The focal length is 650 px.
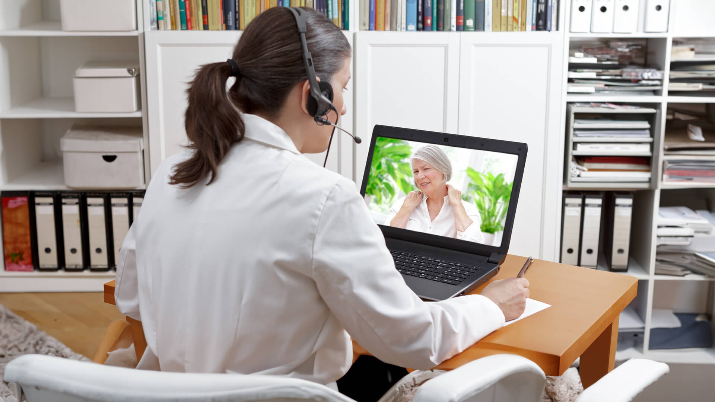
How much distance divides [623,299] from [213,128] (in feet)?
2.75

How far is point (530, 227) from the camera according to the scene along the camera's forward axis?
8.55 ft

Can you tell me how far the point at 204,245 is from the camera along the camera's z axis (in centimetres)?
90

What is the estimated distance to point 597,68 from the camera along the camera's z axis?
2508mm

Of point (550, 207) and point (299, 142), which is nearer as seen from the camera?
point (299, 142)

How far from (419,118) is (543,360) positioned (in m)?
1.66

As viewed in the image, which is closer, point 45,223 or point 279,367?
point 279,367

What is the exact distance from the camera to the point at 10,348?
2326 mm

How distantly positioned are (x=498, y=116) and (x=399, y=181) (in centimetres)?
117

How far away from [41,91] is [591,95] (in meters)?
2.40

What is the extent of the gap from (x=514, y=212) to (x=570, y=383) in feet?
2.64

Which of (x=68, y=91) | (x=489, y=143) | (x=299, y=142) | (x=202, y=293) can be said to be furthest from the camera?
(x=68, y=91)

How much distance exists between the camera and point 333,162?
264cm

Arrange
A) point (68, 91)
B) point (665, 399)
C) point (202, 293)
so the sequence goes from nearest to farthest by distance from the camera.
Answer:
point (202, 293)
point (665, 399)
point (68, 91)

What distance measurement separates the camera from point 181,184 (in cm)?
96

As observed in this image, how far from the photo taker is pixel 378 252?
0.92 metres

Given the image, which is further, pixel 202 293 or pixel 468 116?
pixel 468 116

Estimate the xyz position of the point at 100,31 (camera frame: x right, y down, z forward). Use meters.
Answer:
(-1.00, -0.66, 2.52)

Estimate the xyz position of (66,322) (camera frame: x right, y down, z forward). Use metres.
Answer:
(-1.14, 0.48, 2.56)

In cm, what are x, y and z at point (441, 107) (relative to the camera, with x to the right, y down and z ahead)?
(33, -37, 255)

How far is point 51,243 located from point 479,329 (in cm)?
225

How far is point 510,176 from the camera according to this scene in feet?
4.63

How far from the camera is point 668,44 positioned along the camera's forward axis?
2.38m
